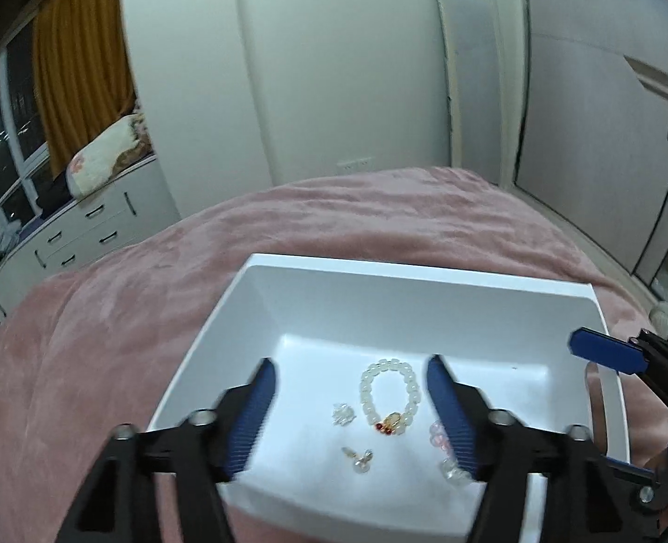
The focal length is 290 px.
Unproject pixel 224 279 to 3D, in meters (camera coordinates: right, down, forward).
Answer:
(-0.138, 0.009, 0.343)

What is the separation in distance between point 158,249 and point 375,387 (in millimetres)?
441

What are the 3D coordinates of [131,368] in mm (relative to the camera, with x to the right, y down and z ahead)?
(-247, 111, 269)

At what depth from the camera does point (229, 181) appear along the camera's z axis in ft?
3.13

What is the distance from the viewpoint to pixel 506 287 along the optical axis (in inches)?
6.70

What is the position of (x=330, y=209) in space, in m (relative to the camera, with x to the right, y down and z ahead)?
(-0.005, -0.092, 0.421)

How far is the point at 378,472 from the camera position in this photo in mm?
179

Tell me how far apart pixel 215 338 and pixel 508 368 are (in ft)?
0.83

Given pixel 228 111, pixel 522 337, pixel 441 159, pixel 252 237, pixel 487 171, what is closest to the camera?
pixel 522 337

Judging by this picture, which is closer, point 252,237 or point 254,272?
point 254,272

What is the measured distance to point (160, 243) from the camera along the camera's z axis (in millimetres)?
469

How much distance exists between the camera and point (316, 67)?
0.86 metres

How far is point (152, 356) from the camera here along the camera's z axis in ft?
0.92

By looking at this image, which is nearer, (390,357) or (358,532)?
(358,532)

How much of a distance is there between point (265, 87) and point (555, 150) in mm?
1401

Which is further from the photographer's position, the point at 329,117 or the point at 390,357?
the point at 329,117

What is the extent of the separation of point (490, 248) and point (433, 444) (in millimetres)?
226

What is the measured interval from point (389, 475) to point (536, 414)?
5.45 inches

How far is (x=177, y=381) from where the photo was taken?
16.0 centimetres

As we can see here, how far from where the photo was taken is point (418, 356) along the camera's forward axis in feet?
0.81

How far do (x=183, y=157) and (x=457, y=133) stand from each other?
1126 millimetres

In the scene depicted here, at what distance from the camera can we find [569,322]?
165 millimetres

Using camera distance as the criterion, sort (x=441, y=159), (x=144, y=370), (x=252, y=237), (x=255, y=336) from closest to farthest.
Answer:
(x=255, y=336) < (x=144, y=370) < (x=252, y=237) < (x=441, y=159)
